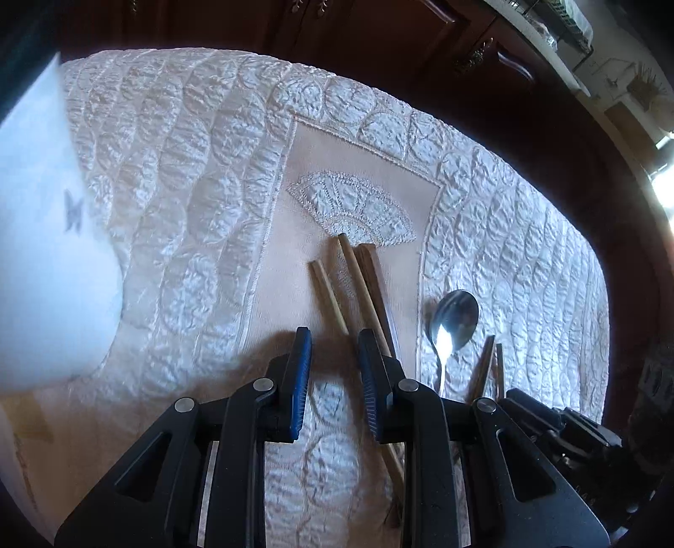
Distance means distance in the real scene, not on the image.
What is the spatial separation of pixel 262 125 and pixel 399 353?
0.148 meters

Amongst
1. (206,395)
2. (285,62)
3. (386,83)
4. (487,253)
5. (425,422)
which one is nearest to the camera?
(425,422)

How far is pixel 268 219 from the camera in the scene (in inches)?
5.21

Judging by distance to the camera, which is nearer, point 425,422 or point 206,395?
point 425,422

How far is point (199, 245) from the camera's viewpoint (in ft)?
0.389

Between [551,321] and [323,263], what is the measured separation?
25.0 cm

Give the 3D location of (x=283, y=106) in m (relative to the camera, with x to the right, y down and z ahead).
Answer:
(-0.028, -0.095, 0.121)

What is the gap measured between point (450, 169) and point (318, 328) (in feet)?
0.432

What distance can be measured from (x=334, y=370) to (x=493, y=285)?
0.475ft

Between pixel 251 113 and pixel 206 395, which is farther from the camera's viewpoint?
pixel 251 113

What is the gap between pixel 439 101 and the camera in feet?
1.828

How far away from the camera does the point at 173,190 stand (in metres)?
0.119

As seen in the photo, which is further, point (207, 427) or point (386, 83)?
point (386, 83)

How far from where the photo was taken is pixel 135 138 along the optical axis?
4.13 inches

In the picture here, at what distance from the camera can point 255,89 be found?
0.115m

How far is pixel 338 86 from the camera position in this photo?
126 millimetres

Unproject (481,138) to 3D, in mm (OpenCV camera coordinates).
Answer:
(484, -448, 662)

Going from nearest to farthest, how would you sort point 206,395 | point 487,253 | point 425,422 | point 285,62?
point 425,422 → point 206,395 → point 285,62 → point 487,253

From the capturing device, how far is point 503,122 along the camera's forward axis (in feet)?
1.912

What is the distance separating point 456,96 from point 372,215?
26.76 inches

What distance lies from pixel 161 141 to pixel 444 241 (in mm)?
190

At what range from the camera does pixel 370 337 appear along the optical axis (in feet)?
0.362

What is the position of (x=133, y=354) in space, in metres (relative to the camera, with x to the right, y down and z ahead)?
(-0.093, 0.037, 0.091)
